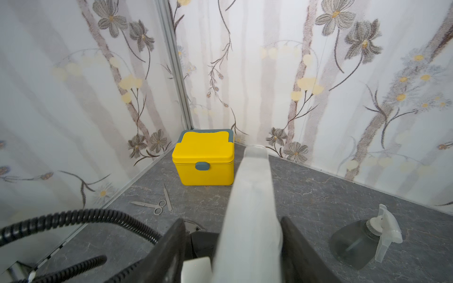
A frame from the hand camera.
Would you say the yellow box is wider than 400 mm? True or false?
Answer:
False.
